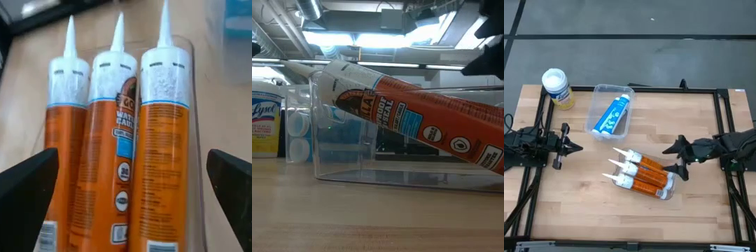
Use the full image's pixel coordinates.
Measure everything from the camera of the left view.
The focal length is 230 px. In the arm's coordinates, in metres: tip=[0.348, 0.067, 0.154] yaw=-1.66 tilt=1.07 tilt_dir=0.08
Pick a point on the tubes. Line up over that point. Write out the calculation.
Tubes: pixel (121, 140)
Spot straight below the gripper: (163, 222)
Offset right in the image ≈ -0.024 m
Offset up in the image ≈ 0.063 m
Image right, in the arm's axes = (cos(yaw), sin(yaw)) = (cos(-1.66), sin(-1.66)) = (-0.089, -0.996)
Image up, in the arm's axes = (-sin(yaw), cos(yaw)) = (0.996, -0.089)
Move = offset right × image right + offset up × image up = -0.024 × (-0.089, -0.996) + 0.063 × (0.996, -0.089) = (0.065, 0.018) m
Goal = tip + move = (0.348, 0.067) + (0.065, 0.018) = (0.413, 0.085) m
Distance to move = √(0.065² + 0.018²) = 0.067 m
Lined up already (within 0.02 m)? 0.067 ≥ 0.02, so no
